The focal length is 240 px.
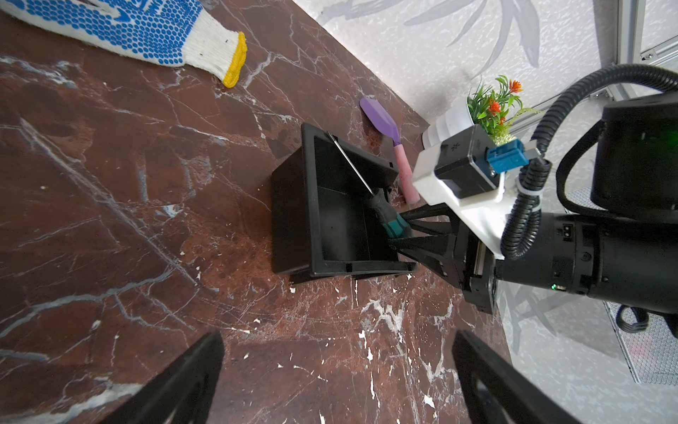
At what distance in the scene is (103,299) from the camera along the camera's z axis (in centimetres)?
14.8

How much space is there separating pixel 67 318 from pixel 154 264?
0.047 m

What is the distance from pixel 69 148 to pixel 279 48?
0.842ft

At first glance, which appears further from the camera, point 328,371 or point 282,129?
point 282,129

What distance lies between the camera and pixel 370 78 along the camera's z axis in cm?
49.0

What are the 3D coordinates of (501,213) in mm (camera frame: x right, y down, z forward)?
(114, 2, 165)

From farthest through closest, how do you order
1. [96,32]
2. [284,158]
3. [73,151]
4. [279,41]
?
1. [279,41]
2. [284,158]
3. [96,32]
4. [73,151]

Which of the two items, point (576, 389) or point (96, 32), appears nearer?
point (96, 32)

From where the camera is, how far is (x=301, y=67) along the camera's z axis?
345 millimetres

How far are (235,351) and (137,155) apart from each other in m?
0.160

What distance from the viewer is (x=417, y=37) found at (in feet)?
1.599

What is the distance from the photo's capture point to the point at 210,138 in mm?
224

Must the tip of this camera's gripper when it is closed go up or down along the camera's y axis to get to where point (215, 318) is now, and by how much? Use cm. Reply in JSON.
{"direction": "down", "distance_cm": 2.8}

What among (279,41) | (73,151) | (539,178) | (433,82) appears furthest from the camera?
(433,82)

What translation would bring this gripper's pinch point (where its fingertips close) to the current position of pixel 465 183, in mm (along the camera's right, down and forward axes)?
(80, -67, 54)

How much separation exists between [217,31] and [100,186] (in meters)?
0.188

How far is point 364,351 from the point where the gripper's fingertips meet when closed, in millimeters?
212

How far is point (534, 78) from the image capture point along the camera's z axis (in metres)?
0.598

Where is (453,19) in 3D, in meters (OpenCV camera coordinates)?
(0.226, -0.347, 0.462)

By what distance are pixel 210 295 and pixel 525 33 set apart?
0.712m

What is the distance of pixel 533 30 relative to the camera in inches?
19.41

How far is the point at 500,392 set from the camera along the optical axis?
70mm

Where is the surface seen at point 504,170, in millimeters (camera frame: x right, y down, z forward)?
(100, -22, 142)

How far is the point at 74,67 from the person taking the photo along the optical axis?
0.556 feet

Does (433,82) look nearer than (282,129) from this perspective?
No

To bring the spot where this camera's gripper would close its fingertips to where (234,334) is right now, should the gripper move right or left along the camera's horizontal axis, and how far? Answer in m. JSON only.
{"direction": "left", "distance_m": 0.082}

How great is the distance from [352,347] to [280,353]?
91 millimetres
